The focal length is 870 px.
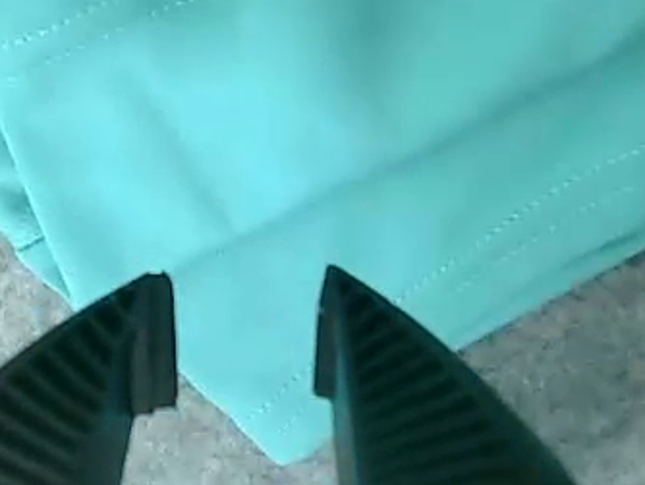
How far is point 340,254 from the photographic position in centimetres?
19.1

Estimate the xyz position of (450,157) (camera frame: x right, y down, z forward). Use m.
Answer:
(0.026, -0.017, 0.181)

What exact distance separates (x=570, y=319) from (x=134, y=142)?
11.2 cm

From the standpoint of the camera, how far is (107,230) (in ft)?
0.553

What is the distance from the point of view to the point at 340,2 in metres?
0.152

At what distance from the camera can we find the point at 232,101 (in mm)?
159

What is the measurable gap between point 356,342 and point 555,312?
106 millimetres

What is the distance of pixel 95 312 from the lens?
11.8cm

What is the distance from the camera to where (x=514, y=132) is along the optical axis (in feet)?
0.592

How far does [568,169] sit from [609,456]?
0.086 metres

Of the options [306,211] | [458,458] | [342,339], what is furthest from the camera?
[306,211]

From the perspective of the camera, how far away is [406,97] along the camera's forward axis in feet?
0.535

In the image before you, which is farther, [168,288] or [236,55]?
[236,55]

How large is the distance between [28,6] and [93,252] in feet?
0.168

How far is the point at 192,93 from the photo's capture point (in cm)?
15.7

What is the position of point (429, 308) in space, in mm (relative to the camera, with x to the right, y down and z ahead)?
(24, 15, 202)

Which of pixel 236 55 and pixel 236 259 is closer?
pixel 236 55

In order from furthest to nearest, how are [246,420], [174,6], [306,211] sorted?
[246,420], [306,211], [174,6]

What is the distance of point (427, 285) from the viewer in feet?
0.651

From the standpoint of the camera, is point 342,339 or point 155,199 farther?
point 155,199

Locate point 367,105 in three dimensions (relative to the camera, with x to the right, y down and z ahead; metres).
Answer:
(0.009, -0.026, 0.163)

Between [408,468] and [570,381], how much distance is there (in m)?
0.137

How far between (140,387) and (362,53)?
7.4 cm
